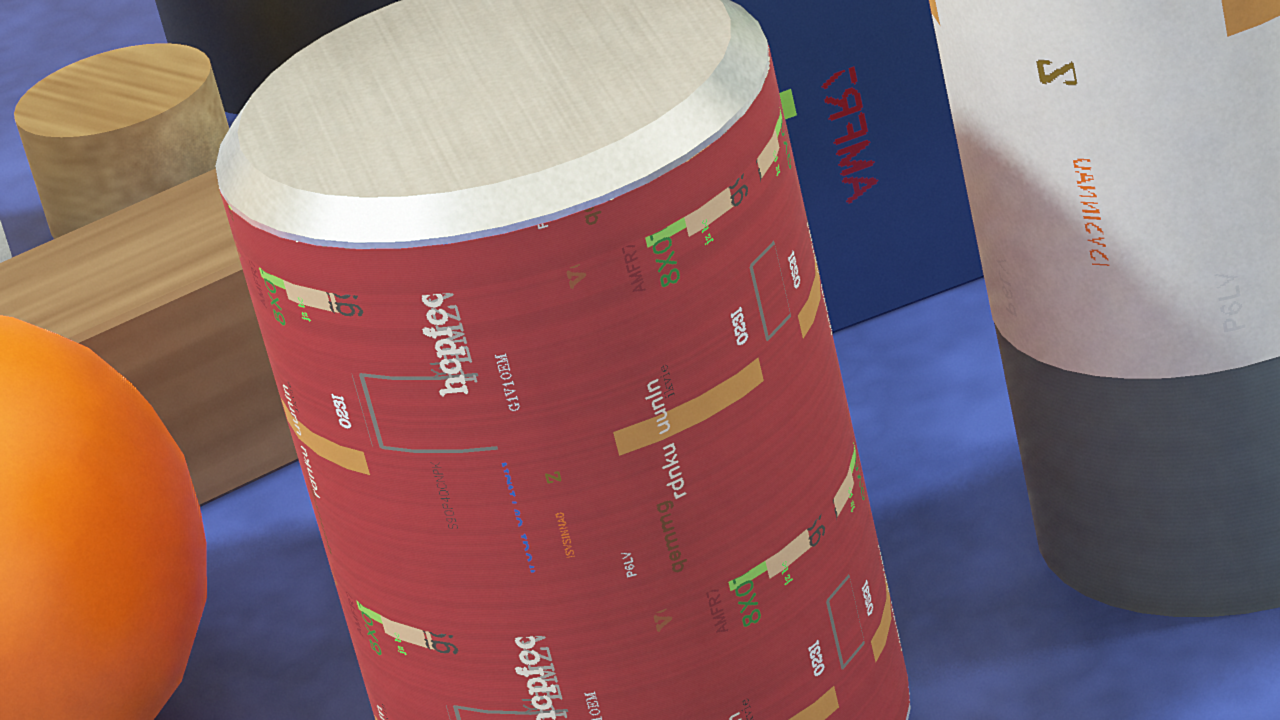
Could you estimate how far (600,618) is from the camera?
0.540 m

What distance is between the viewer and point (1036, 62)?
560mm

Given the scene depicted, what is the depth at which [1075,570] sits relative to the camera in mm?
608

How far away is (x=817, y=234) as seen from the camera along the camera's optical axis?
686 mm

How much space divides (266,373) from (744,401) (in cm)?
16.8

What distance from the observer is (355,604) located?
0.561m

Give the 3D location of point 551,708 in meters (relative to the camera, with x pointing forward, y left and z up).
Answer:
(0.547, 0.012, -0.046)

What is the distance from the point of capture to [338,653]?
0.640 metres

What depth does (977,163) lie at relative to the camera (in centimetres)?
58.2

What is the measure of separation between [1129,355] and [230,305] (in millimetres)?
168

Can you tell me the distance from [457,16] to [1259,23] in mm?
107

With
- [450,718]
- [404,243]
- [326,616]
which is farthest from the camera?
[326,616]

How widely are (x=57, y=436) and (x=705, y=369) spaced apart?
108 mm

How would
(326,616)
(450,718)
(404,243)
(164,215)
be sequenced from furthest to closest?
(164,215)
(326,616)
(450,718)
(404,243)

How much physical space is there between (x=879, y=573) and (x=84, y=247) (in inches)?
7.14

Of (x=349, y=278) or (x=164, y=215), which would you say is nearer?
(x=349, y=278)

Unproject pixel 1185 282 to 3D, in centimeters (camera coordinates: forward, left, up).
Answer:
(57.0, -7.5, 1.1)

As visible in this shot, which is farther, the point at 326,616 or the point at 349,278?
the point at 326,616

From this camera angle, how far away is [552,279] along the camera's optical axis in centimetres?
51.7

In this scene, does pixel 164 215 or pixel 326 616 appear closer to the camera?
pixel 326 616

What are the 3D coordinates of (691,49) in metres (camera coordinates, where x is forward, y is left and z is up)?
(0.537, -0.007, 0.040)

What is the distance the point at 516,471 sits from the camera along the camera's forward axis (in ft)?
1.736

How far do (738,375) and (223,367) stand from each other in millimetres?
168
